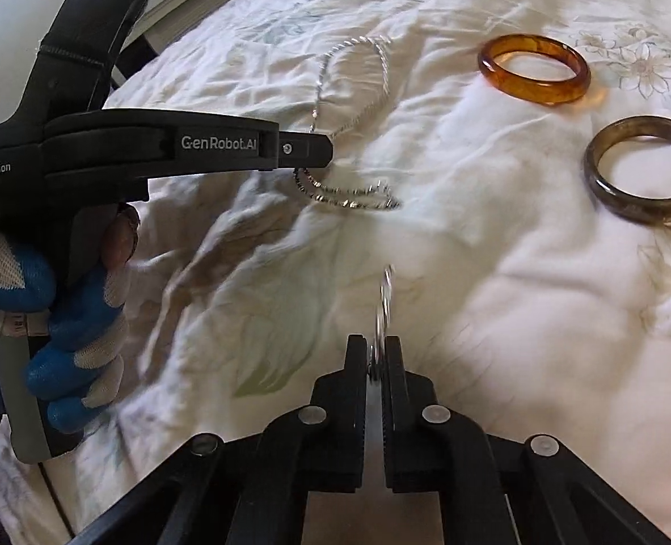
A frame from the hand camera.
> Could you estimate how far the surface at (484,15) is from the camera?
0.193 meters
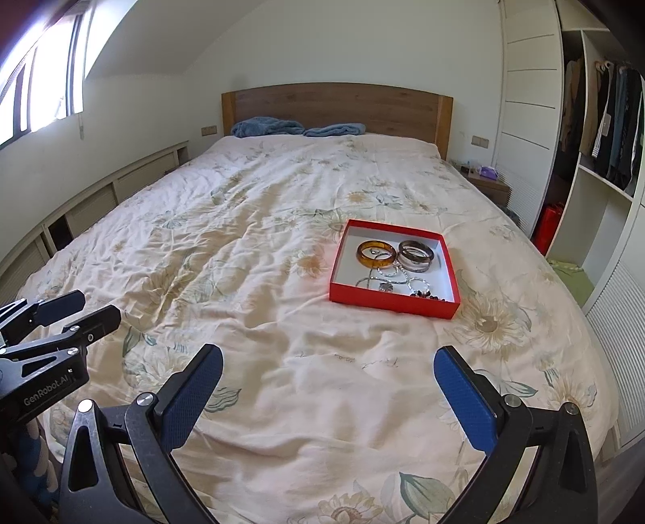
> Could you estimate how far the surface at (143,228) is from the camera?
0.580 meters
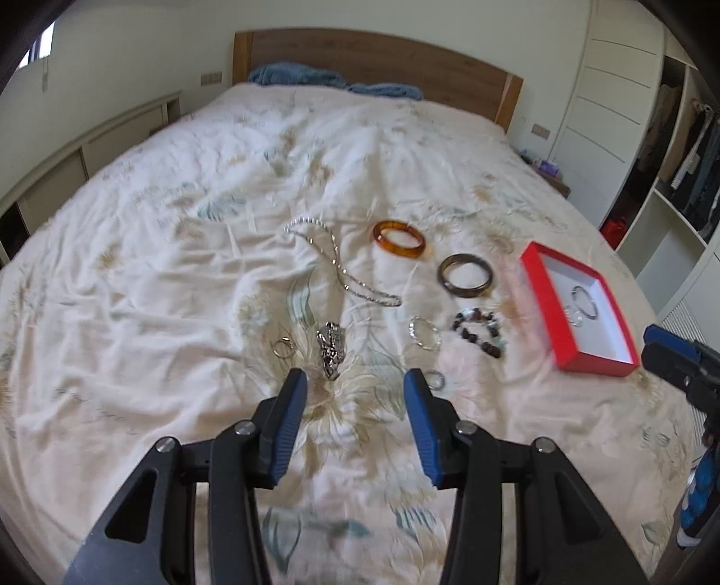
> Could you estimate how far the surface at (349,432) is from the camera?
0.196 meters
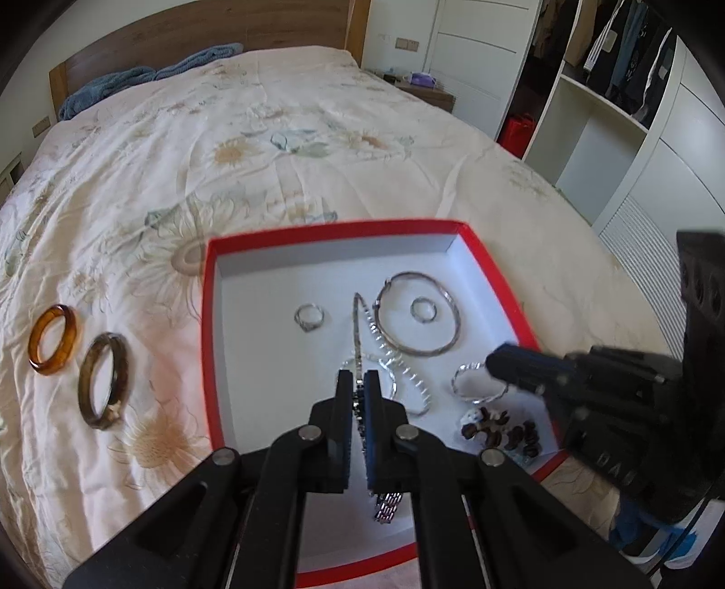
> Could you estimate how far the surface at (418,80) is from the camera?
1.212 meters
